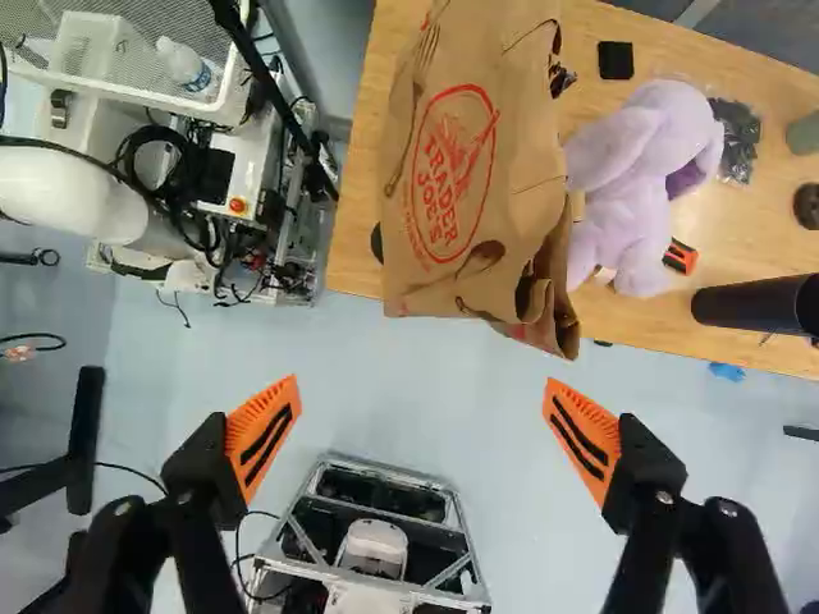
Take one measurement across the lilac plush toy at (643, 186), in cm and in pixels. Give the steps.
Actual size ~ 29.5 cm
Edge pixels: (643, 85), (643, 296)
Size in the image = 296 - 85 = 211 px
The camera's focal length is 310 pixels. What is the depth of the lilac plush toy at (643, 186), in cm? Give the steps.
Distance = focal length * actual size / size in the image = 310 * 29.5 / 211 = 43.3 cm
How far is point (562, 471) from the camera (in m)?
1.273
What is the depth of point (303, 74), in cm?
90.4
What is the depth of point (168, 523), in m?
0.098
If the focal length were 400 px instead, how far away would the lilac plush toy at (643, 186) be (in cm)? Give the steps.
Distance = focal length * actual size / size in the image = 400 * 29.5 / 211 = 55.9 cm
